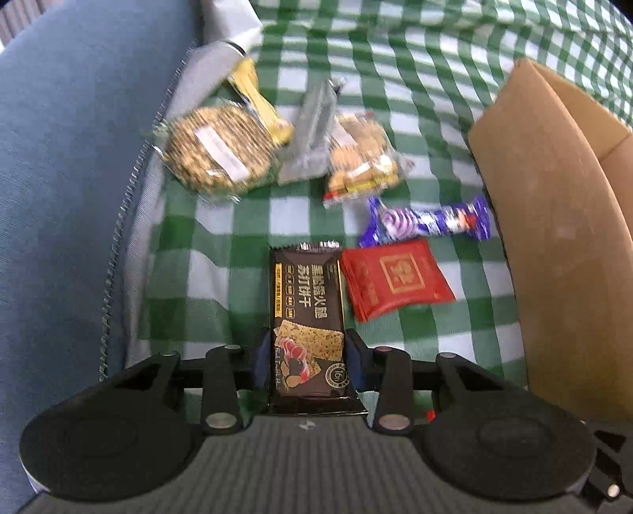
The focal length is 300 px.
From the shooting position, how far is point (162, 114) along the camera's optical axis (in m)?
0.226

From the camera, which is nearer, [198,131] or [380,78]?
[198,131]

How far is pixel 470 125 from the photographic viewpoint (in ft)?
0.972

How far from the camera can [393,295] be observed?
20.0 cm

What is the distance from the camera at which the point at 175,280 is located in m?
0.178

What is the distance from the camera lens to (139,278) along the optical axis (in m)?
0.183

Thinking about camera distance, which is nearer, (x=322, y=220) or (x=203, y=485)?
(x=203, y=485)

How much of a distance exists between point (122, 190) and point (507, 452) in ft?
0.794

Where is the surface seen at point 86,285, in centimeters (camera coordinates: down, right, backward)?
(1.2, -12.9, -13.5)

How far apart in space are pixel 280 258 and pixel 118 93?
16.8 centimetres

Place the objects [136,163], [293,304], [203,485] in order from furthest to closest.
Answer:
[136,163] → [293,304] → [203,485]

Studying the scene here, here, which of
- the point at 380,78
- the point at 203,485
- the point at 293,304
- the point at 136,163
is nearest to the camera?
the point at 203,485

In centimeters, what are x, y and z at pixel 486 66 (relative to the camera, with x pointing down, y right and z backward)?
(-33.9, 30.4, -35.0)

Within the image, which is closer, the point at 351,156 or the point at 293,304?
the point at 293,304

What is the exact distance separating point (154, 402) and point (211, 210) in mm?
178

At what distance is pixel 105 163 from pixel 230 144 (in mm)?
97

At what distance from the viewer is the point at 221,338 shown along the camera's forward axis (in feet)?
0.561

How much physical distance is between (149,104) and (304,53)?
21.9 centimetres

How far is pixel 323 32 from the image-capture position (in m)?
0.328

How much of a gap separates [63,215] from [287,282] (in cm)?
13.2

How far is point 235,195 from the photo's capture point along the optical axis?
21.7 centimetres

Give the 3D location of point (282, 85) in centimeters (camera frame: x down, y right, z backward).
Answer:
(-19.5, -2.9, -27.9)

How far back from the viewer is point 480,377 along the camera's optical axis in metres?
0.074
